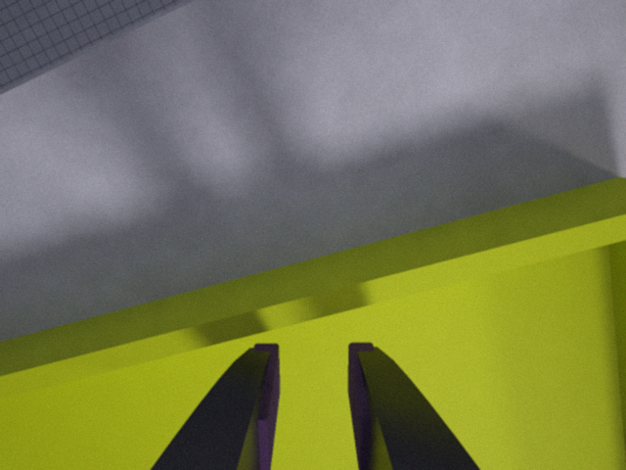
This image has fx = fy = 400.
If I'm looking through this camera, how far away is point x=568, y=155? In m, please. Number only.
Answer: 0.143
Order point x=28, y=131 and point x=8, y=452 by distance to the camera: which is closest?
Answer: point x=28, y=131
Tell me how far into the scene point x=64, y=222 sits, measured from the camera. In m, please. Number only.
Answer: 0.149
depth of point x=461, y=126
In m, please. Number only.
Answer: 0.140
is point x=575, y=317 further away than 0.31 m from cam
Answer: no
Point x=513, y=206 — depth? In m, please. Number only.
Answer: 0.147
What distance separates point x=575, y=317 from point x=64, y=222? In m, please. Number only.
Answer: 0.199
